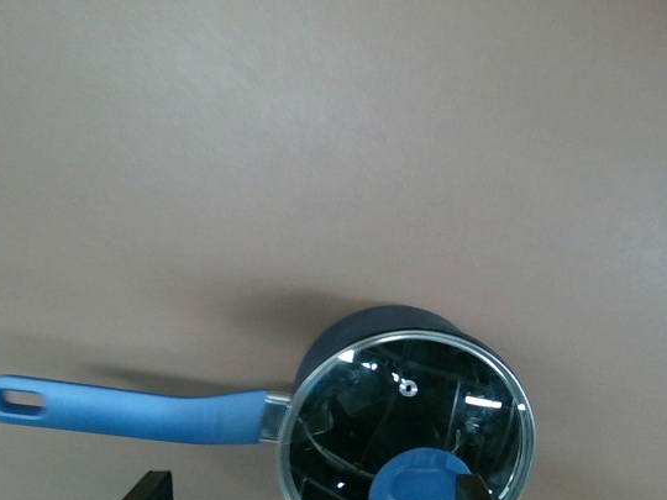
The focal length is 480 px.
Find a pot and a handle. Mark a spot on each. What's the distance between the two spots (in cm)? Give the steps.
Pot: at (405, 432), depth ≈ 30.5 cm
Handle: at (120, 410), depth ≈ 28.3 cm
Difference in the image plane ≈ 17.3 cm
Depth difference = 30.5 - 28.3 = 2.2 cm
Straight-line distance = √(difference in the image plane² + depth difference²) = √(17.3² + 2.2²) = 17.4 cm
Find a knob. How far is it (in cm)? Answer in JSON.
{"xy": [415, 491], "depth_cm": 26.2}
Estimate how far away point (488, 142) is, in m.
0.36
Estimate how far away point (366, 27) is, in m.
0.34
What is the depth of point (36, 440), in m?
0.39
